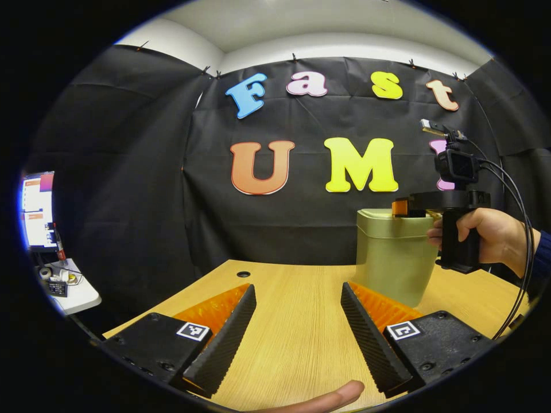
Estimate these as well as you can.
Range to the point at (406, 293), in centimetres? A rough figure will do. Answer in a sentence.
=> Looking through the camera, the point at (406, 293) is about 29 cm away.
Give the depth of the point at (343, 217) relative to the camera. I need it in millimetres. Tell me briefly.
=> The point at (343, 217) is at a depth of 732 mm.
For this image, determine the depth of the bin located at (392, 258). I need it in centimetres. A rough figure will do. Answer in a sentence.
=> The bin located at (392, 258) is at a depth of 29 cm.
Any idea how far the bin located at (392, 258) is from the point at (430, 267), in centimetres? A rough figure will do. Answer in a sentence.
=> A string stretched from the bin located at (392, 258) to the point at (430, 267) would measure 11 cm.
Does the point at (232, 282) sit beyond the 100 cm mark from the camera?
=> No.
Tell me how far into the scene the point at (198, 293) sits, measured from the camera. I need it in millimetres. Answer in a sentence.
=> Measured from the camera, the point at (198, 293) is 444 mm away.
